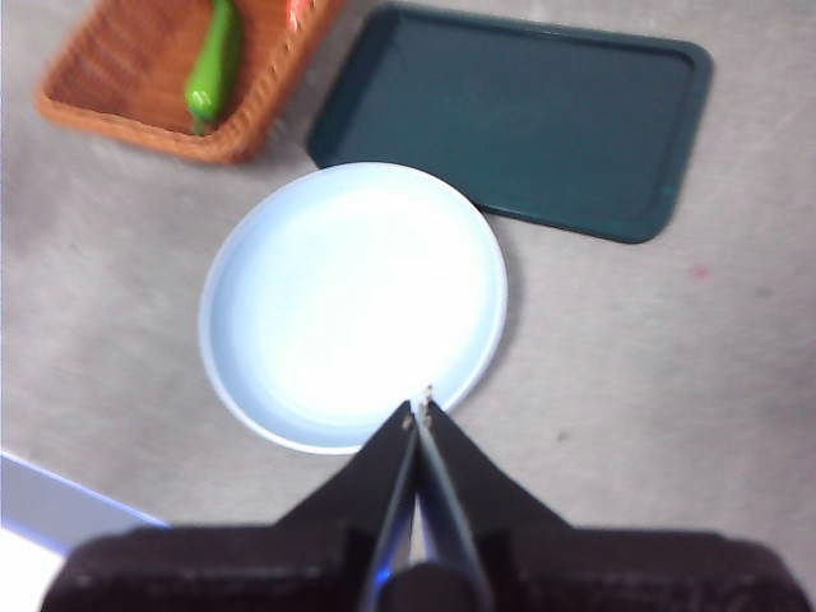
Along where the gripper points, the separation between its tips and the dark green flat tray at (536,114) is 0.32 m.
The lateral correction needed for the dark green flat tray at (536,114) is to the right.
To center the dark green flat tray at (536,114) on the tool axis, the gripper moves 0.09 m right and 0.05 m up.
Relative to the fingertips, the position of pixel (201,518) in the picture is lower.
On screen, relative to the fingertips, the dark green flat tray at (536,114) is higher.
